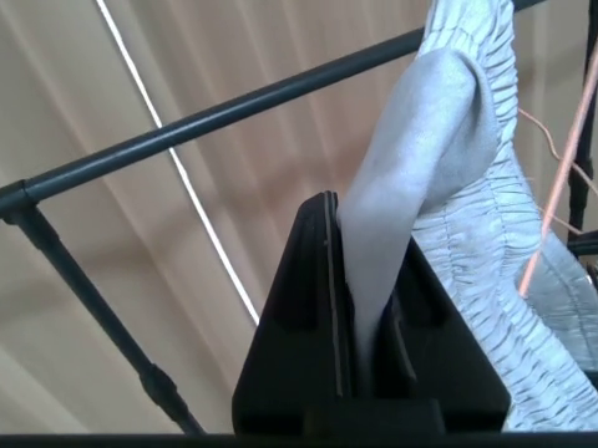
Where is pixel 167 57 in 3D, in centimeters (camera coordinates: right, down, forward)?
(-18.5, -23.6, 58.1)

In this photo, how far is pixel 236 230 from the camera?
73.9 centimetres

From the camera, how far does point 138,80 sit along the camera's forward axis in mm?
577

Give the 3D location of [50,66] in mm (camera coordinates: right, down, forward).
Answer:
(-323, -206, 538)

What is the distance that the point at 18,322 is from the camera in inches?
26.45

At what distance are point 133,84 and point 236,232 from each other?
292mm

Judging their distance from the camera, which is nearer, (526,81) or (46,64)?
(46,64)

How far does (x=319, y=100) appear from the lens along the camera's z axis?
2.274 feet

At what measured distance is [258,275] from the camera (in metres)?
0.809

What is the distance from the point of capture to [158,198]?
657 mm

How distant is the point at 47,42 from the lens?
0.526 m

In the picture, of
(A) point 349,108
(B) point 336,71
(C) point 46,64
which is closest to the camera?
(B) point 336,71

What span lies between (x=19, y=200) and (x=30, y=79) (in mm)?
281

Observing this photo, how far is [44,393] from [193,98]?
1.960 feet

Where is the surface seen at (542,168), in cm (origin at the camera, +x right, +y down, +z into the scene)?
(59.1, -13.5, 95.4)

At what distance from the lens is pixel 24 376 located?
0.721 metres

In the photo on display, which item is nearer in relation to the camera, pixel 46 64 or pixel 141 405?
pixel 46 64

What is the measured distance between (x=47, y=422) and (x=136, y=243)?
1.336ft

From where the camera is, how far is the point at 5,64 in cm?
52.4

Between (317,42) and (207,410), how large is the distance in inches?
31.40

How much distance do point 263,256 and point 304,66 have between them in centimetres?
35.6

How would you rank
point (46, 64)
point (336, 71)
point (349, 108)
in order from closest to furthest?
point (336, 71) < point (46, 64) < point (349, 108)

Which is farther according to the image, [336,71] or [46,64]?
[46,64]
